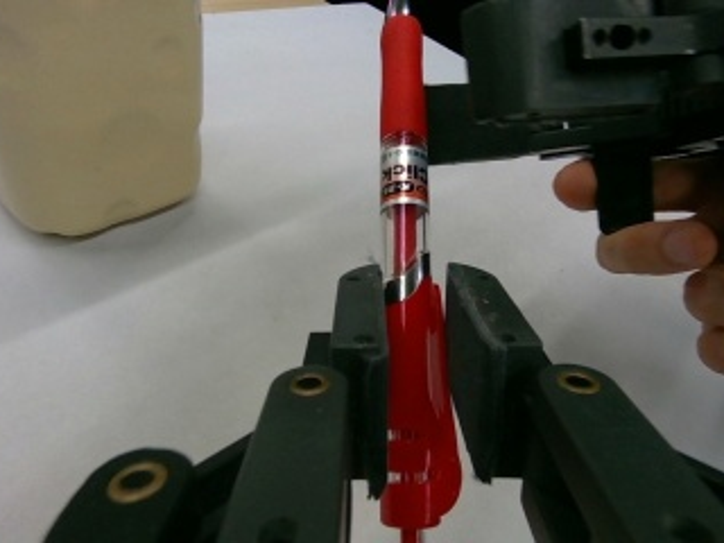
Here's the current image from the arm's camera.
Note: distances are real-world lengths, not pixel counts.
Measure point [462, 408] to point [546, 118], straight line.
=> The distance separating point [462, 408] and point [546, 118] is roughly 6.1cm.
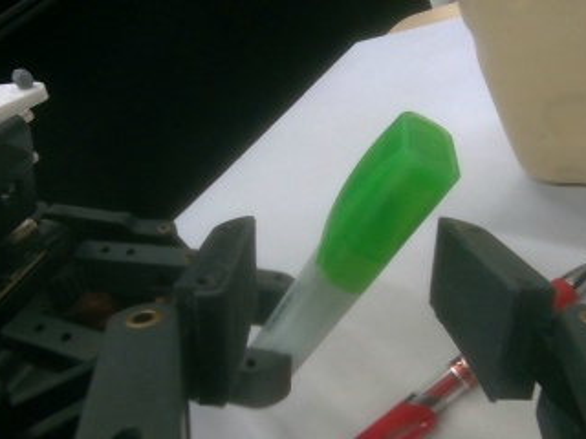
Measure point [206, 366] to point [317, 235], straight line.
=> The distance separating point [206, 366] and point [317, 235] is roughly 22.5cm.
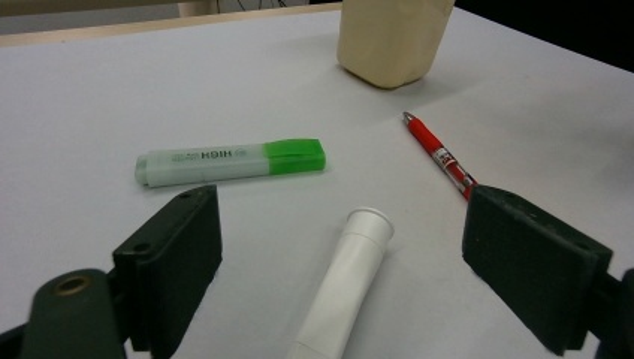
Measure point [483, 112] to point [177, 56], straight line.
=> The distance separating point [483, 112] and point [177, 56] is roughly 32.2cm.
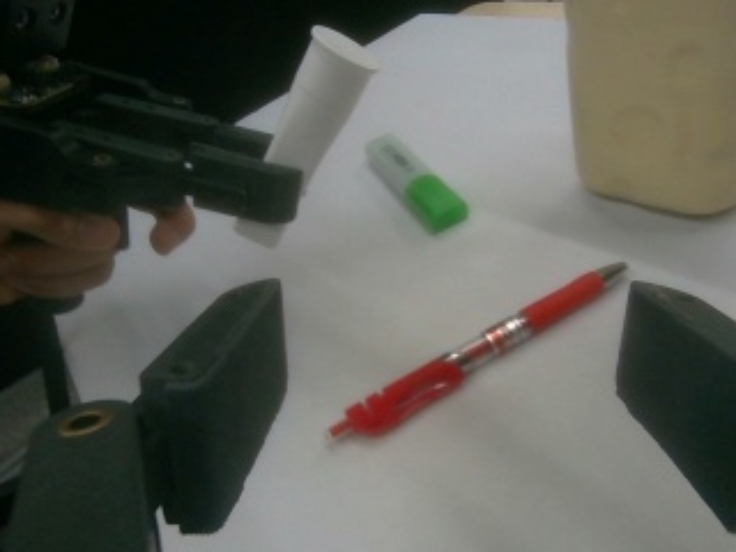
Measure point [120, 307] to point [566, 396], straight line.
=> The distance separating point [120, 307] and point [566, 396] is roughly 27.7cm.
